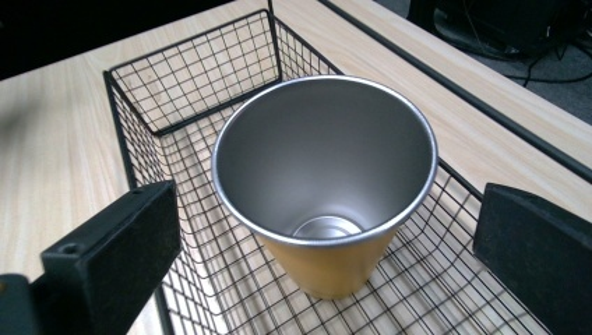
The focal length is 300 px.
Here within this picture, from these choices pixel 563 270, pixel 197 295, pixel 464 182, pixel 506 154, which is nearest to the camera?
pixel 563 270

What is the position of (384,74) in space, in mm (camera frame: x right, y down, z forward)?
(94, -98, 319)

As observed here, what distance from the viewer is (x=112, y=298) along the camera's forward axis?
0.199 ft

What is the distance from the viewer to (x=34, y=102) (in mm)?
357

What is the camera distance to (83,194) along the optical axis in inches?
10.42

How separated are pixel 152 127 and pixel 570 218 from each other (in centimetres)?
32.0

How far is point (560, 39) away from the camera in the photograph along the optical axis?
1259 millimetres

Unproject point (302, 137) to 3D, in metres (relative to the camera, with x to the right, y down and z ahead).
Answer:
(0.004, -0.016, 0.168)

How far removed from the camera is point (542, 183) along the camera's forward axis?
225mm

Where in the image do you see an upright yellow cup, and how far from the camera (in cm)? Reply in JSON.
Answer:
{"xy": [324, 191], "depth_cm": 19.9}

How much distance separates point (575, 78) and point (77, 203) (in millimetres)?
1707

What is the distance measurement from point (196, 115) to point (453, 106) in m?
0.25

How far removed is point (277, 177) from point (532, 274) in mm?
123

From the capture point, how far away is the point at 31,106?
13.88 inches

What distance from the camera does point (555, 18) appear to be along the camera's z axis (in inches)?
47.12

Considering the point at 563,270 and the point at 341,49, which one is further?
the point at 341,49

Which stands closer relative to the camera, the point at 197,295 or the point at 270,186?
the point at 270,186

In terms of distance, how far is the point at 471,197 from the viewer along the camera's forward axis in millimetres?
222
